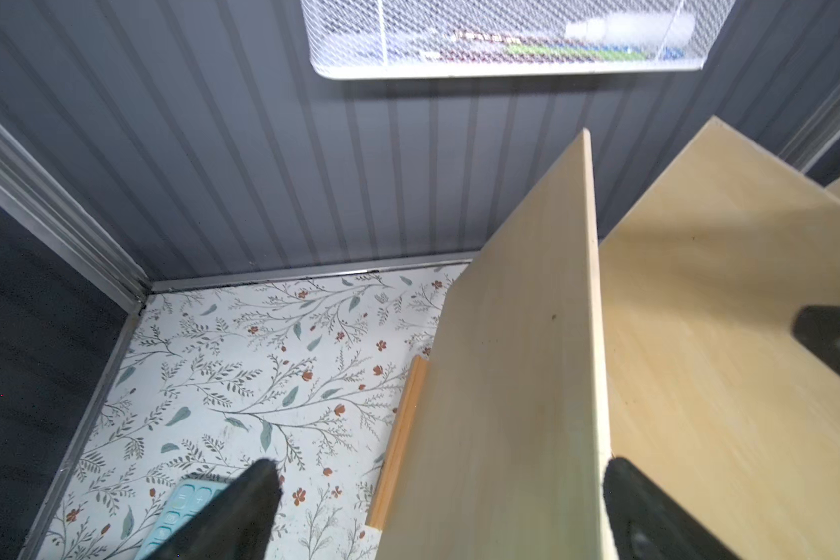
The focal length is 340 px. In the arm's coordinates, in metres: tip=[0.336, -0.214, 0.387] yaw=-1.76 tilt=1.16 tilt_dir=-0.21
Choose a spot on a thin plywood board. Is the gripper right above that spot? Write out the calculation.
Thin plywood board: at (749, 431)
Where the gripper would land: (431, 539)
Error right in the image ≈ 0.265 m
Error up in the image ≈ 0.067 m
Image right, in the arm's axes = (cos(yaw), sin(yaw)) = (cos(-1.76), sin(-1.76)) = (-0.188, -0.982)
Image up, in the arm's axes = (-sin(yaw), cos(yaw)) = (0.982, -0.188)
Move = error right · image right + error up · image up = 0.265 · (-0.188, -0.982) + 0.067 · (0.982, -0.188) = (0.016, -0.273) m
Goal = tip + move = (0.336, -0.214) + (0.016, -0.273) = (0.352, -0.487) m
Distance to move = √(0.016² + (-0.273)²) = 0.273 m
Lined up (within 0.02 m)? 0.273 ≥ 0.02, so no
